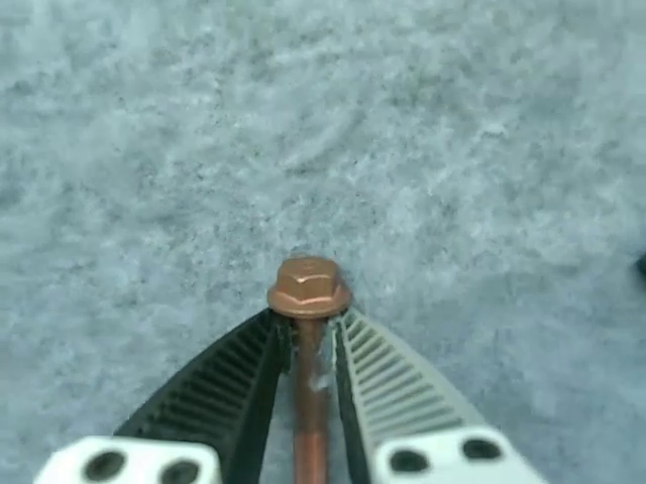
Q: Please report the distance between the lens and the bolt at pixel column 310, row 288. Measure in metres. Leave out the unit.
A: 0.112
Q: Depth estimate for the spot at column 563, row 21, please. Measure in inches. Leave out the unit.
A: 4.0
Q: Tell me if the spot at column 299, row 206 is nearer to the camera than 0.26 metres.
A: Yep.
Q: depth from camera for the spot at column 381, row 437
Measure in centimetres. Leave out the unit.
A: 8.0
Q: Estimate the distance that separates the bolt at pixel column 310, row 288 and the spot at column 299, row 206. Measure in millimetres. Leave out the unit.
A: 21
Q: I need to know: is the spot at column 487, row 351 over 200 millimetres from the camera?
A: Nope.
